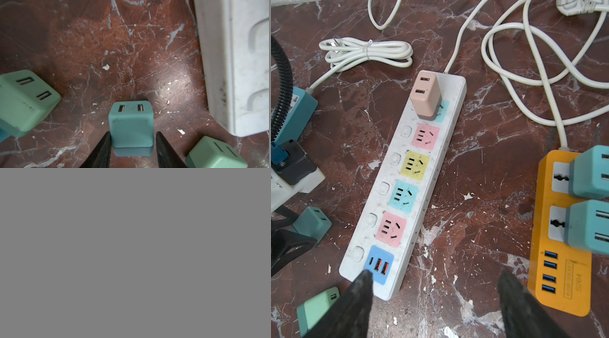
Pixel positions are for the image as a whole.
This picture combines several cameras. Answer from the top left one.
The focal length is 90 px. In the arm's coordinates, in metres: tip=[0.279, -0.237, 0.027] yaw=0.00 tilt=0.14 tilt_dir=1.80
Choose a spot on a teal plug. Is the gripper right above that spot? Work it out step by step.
Teal plug: at (131, 123)
Spot straight below the gripper: (133, 138)
Gap right in the image ≈ -0.002 m
Gap up in the image ≈ 0.021 m
Image right, in the arm's axes = (cos(yaw), sin(yaw)) = (cos(0.00), sin(0.00)) = (1.000, 0.000)
Image up, in the arm's axes = (-sin(yaw), cos(yaw)) = (0.000, 1.000)
Move = gap right × image right + gap up × image up = -0.002 × (1.000, 0.000) + 0.021 × (0.000, 1.000) = (-0.002, 0.021) m
New position = tip + move = (0.279, -0.237) + (-0.002, 0.021) = (0.277, -0.216) m
Length of the move = √((-0.002)² + 0.021²) = 0.021 m
Lined up (within 0.02 m)? 0.021 ≥ 0.02, so no
